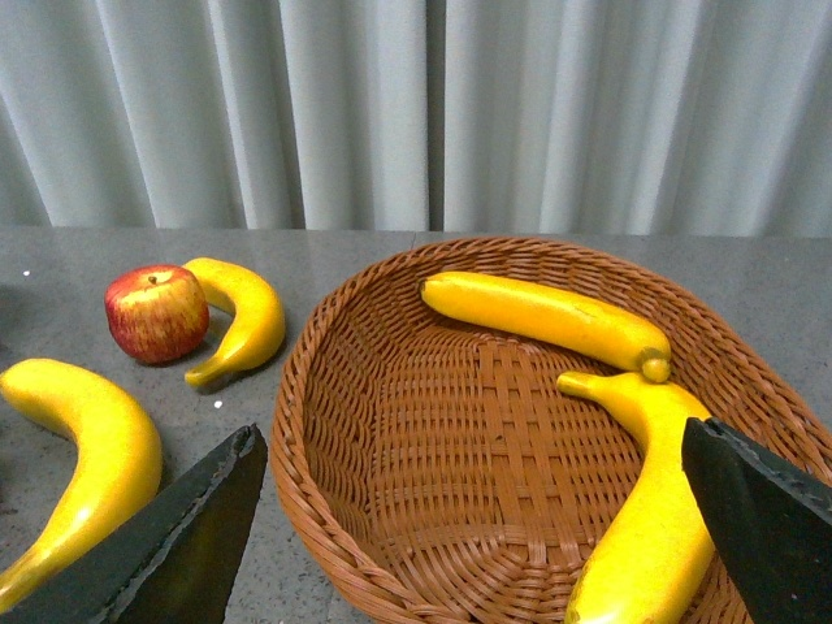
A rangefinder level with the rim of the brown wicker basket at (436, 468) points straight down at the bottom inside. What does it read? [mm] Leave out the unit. 58
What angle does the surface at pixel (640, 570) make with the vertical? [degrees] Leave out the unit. 85
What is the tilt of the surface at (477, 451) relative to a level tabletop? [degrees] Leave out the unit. 1
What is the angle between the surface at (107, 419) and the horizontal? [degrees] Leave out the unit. 1
